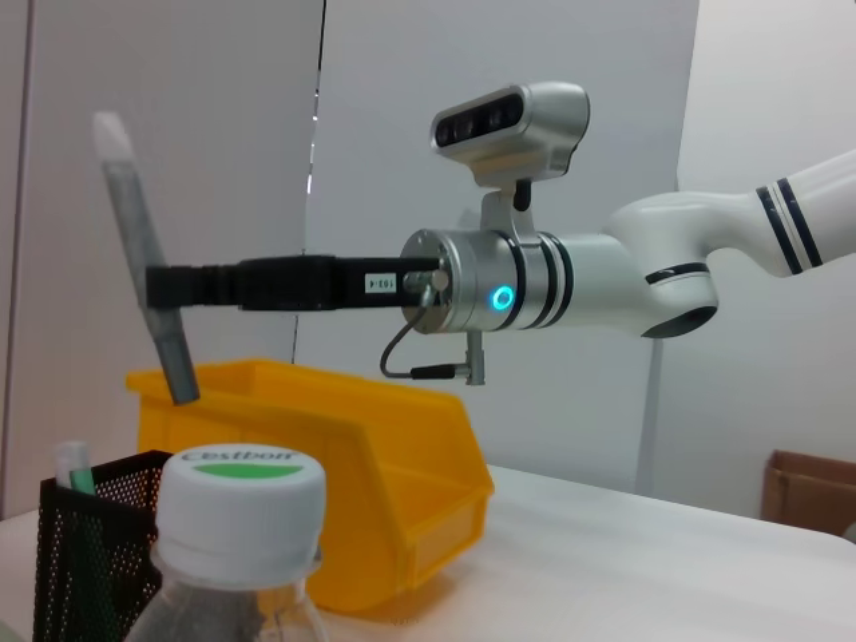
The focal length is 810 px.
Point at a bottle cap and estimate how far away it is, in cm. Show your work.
Position in the image: (238, 504)
Edges: (156, 513), (322, 519)
Span in pixels = √((322 - 156)² + (519 - 513)²) = 166 px
Physical span ≈ 3.1 cm
Distance from the camera = focal length × physical span / span in pixels = 810 × 3.1 / 166 = 15.1 cm
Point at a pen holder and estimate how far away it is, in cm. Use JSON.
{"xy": [96, 575], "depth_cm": 33.7}
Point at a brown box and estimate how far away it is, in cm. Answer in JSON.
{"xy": [809, 491], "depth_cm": 210.3}
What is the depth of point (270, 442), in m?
0.493
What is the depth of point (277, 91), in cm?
83.9
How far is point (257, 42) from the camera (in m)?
0.798
